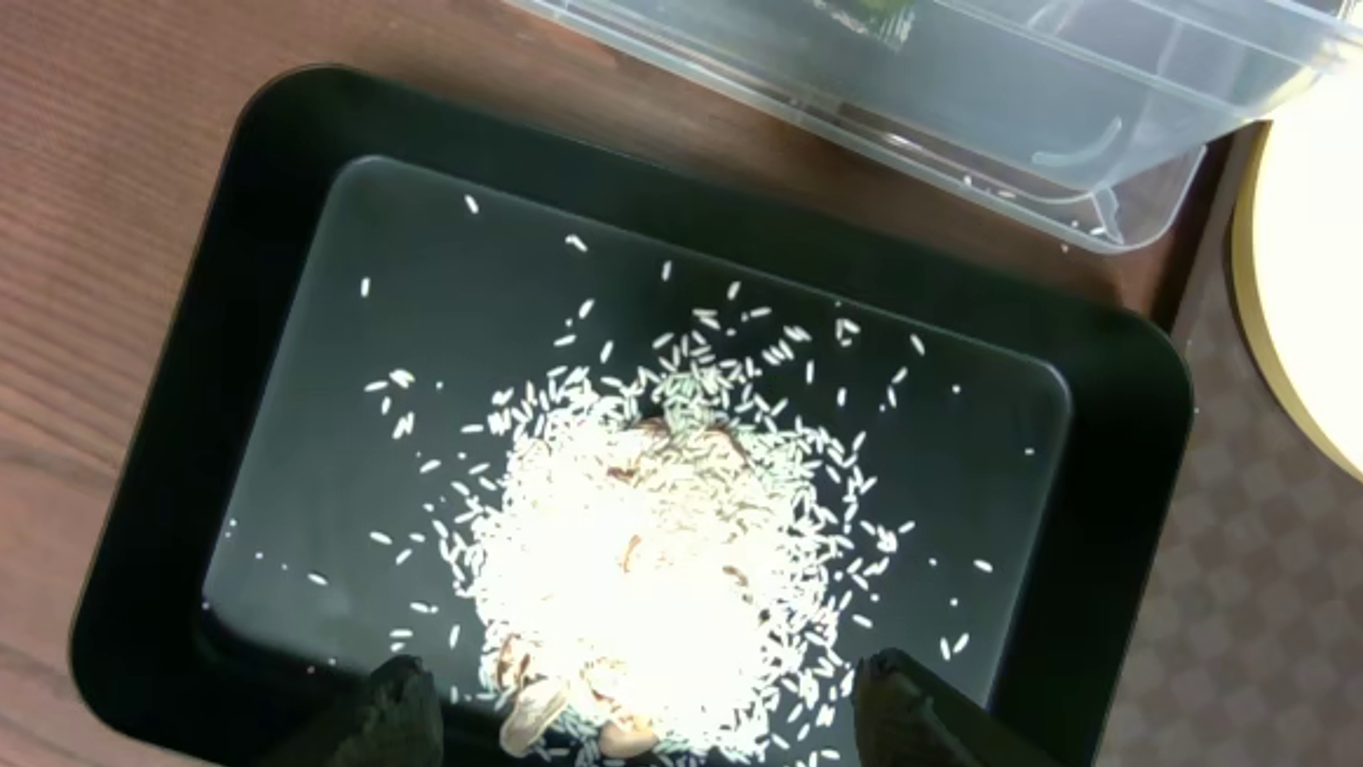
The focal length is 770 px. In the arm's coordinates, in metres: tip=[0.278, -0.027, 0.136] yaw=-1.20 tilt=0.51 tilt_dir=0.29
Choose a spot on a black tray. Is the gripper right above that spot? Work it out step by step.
Black tray: at (1026, 442)
Going straight down, the gripper lands at: (615, 555)
Error right in the picture ≈ 0.130 m
Error up in the picture ≈ 0.035 m
Picture right, in the arm's axes = (cos(yaw), sin(yaw)) = (cos(-1.20), sin(-1.20)) = (0.362, -0.932)
Picture up, in the arm's axes = (-sin(yaw), cos(yaw)) = (0.932, 0.362)
Move = error right * picture right + error up * picture up = 0.130 * (0.362, -0.932) + 0.035 * (0.932, 0.362) = (0.080, -0.108) m
New position = tip + move = (0.278, -0.027) + (0.080, -0.108) = (0.358, -0.135) m
Length of the move = sqrt(0.080^2 + (-0.108)^2) = 0.134 m
Lined up (within 0.02 m)? 0.134 >= 0.02, so no
